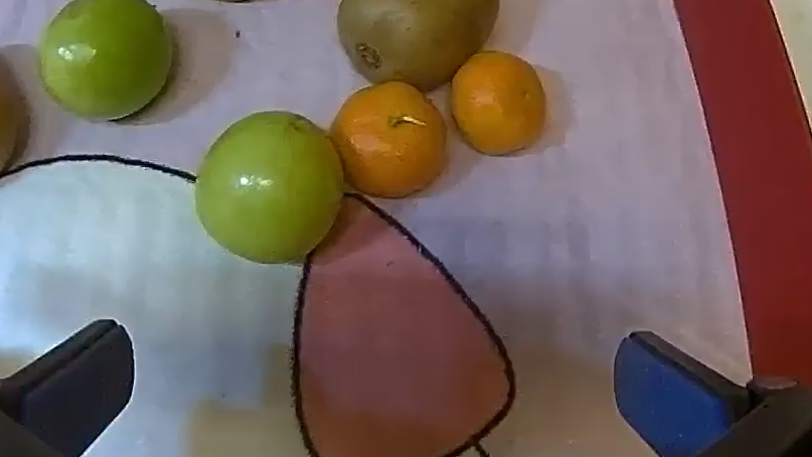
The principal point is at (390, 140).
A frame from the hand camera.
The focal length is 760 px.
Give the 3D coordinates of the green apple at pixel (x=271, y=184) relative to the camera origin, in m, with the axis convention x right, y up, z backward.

(-0.033, -0.010, -0.242)

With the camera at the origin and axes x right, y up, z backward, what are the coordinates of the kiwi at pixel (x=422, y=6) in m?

(0.017, 0.053, -0.270)

